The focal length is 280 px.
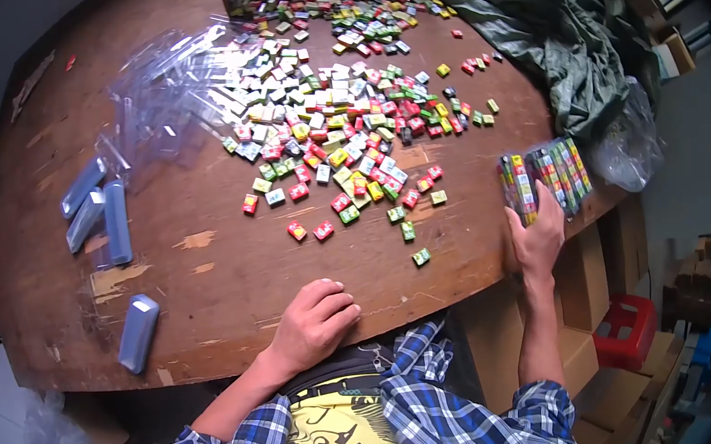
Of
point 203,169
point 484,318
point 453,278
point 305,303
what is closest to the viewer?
point 305,303

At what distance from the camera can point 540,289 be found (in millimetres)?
340

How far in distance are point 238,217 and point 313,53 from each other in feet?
1.038

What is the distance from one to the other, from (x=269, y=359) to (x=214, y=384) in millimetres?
242

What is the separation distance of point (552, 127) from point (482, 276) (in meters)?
0.390

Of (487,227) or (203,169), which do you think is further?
(487,227)

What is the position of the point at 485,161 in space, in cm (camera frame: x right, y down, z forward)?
(23.4, -10.7, 45.6)

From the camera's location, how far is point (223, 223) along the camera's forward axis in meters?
0.379

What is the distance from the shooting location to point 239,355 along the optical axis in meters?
0.359

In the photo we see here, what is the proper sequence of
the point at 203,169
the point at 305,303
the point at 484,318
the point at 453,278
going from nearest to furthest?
the point at 305,303 < the point at 203,169 < the point at 453,278 < the point at 484,318

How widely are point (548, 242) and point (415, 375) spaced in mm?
274

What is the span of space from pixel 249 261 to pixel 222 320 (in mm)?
101

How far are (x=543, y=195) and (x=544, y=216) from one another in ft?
0.117

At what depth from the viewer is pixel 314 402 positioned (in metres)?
0.288

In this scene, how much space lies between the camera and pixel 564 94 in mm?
416

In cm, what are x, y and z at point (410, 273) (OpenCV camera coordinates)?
(8.4, 7.8, 41.5)

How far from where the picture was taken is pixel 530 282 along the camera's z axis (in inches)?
13.86

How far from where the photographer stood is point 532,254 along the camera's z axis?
1.158 feet

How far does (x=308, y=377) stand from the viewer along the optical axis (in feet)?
1.097

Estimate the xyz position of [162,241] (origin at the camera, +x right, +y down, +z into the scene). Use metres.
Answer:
(-0.298, 0.029, 0.359)

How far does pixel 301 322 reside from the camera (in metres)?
0.320

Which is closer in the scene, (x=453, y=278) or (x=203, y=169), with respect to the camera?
(x=203, y=169)
